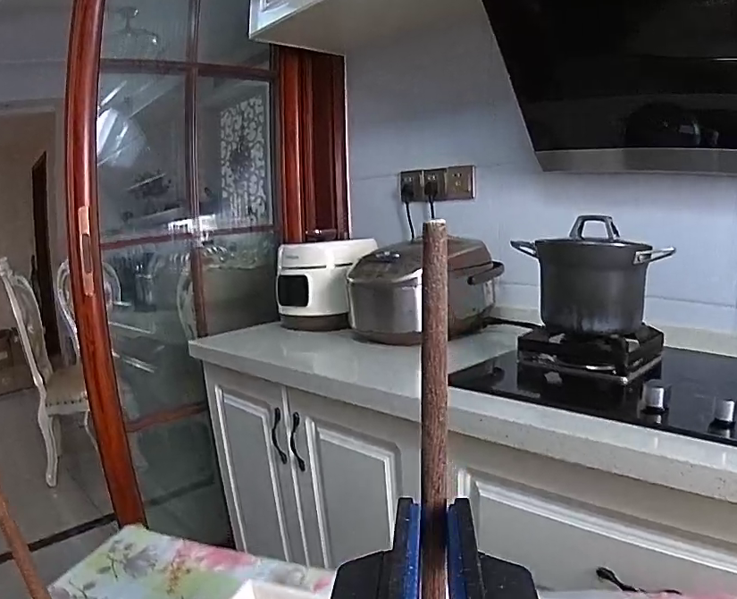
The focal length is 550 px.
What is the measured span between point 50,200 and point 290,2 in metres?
4.388

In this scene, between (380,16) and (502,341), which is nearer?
(502,341)

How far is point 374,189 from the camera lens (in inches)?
65.91

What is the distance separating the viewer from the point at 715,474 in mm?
500

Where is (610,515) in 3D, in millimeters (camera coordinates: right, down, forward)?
(315, 277, 631)

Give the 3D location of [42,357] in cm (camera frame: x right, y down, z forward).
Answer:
(-162.8, 22.3, 239.2)

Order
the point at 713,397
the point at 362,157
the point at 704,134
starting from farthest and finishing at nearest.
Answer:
the point at 362,157 > the point at 704,134 > the point at 713,397

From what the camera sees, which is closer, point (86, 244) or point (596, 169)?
point (596, 169)

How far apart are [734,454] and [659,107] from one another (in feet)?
2.201

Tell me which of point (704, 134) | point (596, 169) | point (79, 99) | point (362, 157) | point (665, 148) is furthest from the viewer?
point (362, 157)

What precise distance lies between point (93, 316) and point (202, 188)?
501mm

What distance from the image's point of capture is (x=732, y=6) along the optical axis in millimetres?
676

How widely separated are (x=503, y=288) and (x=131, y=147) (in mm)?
1075

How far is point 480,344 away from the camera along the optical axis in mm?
1109

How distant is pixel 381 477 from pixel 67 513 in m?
1.886

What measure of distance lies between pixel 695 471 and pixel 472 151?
1056mm

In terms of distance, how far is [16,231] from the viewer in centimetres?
489.3

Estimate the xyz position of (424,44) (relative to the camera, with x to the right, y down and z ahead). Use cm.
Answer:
(14.2, -73.5, 145.6)

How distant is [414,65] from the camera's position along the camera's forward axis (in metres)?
1.495

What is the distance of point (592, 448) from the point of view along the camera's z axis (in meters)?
0.616

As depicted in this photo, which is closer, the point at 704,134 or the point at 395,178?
the point at 704,134

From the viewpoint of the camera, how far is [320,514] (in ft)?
3.656

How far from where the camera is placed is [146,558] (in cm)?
56.4
